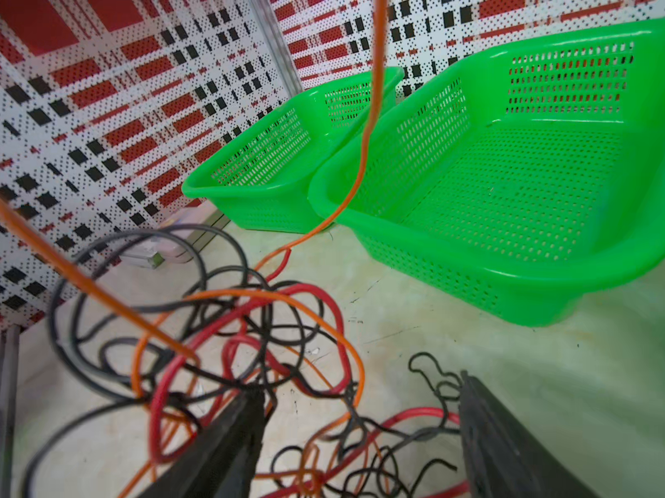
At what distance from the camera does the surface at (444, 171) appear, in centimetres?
37.8 centimetres
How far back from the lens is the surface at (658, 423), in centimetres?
13.8 centimetres
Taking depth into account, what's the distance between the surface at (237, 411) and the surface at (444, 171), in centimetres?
37.6 centimetres
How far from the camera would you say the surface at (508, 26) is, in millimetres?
419 millimetres
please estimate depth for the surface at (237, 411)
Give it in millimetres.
88 millimetres
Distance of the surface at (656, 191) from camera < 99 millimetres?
no
